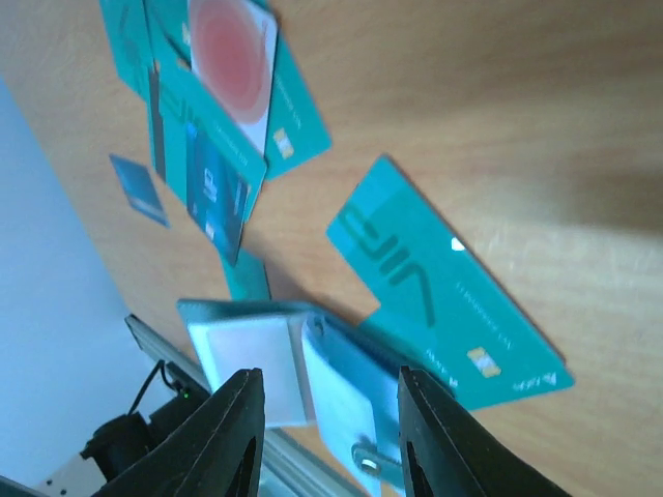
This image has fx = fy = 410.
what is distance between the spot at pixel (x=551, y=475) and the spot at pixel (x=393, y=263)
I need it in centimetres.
That's roughly 9.5 centimetres.
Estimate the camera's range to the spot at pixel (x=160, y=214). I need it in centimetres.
Close to 33.3 centimetres.
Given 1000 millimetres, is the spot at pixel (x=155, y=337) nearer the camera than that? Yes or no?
Yes.
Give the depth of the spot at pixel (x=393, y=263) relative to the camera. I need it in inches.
About 6.0 inches from the camera.
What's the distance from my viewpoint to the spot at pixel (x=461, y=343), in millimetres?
146 millimetres.
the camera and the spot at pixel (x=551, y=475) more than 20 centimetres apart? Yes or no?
No.
